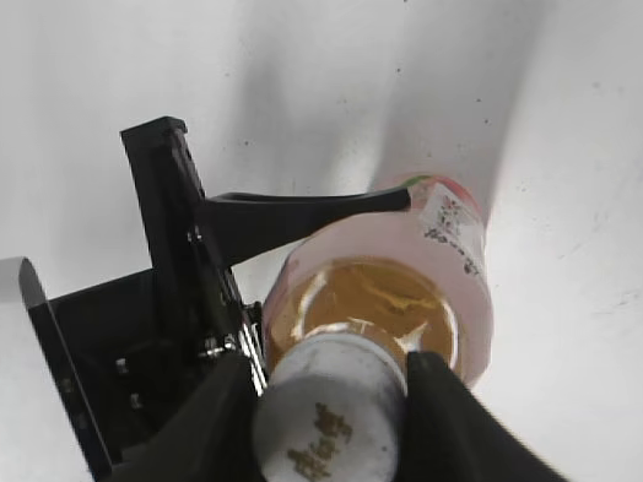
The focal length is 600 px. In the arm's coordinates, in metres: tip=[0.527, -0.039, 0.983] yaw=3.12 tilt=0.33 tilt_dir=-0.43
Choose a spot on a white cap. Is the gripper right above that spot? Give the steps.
White cap: at (328, 417)
Where the gripper would land: (332, 398)
Gap right in the image ≈ 0.005 m
Gap up in the image ≈ 0.006 m, after correcting for the viewing angle (in raw pixels, the point is below the landing spot)
Image right, in the arm's axes = (cos(yaw), sin(yaw)) = (cos(3.12), sin(3.12)) = (-1.000, 0.022)
Image up, in the arm's axes = (-sin(yaw), cos(yaw)) = (-0.022, -1.000)
Move = gap right × image right + gap up × image up = 0.005 × (-1.000, 0.022) + 0.006 × (-0.022, -1.000) = (-0.005, -0.006) m
Target = tip + move = (0.527, -0.039) + (-0.005, -0.006) = (0.522, -0.045) m
Length of the move = √((-0.005)² + (-0.006)²) = 0.008 m
Lined up (within 0.02 m)? 0.008 < 0.02, so yes
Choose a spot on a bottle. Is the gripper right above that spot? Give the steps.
Bottle: at (379, 287)
Where the gripper would land: (332, 398)
Gap right in the image ≈ 0.005 m
Gap up in the image ≈ 0.017 m
Image right, in the arm's axes = (cos(yaw), sin(yaw)) = (cos(3.12), sin(3.12)) = (-1.000, 0.022)
Image up, in the arm's axes = (-sin(yaw), cos(yaw)) = (-0.022, -1.000)
Move = gap right × image right + gap up × image up = 0.005 × (-1.000, 0.022) + 0.017 × (-0.022, -1.000) = (-0.005, -0.017) m
Target = tip + move = (0.527, -0.039) + (-0.005, -0.017) = (0.522, -0.056) m
Length of the move = √((-0.005)² + (-0.017)²) = 0.018 m
Lined up (within 0.02 m)? 0.018 < 0.02, so yes
